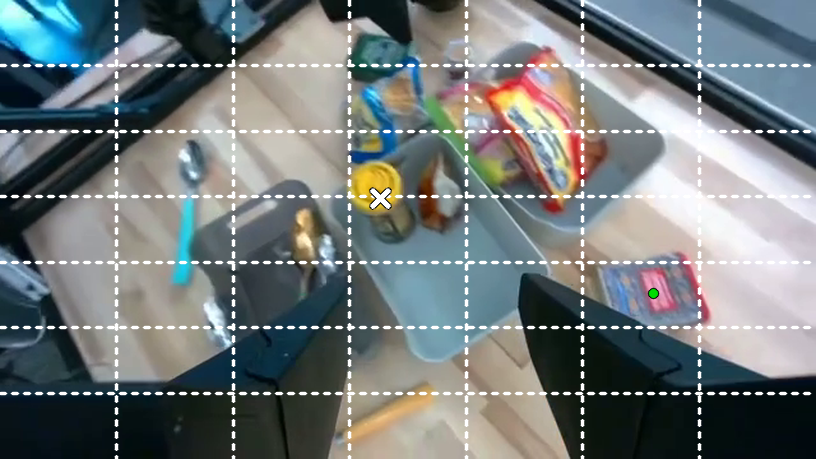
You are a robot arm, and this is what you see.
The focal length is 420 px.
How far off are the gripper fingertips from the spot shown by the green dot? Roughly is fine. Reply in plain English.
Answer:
The distance from the fingertips to the spot shown by the green dot is 332 mm.
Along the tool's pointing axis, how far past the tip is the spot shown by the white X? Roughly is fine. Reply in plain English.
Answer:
For the fingertips to be even with the spot shown by the white X, the arm must advance 257 mm.
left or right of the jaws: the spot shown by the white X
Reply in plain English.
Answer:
To center on the spot shown by the white X, the arm must translate left.
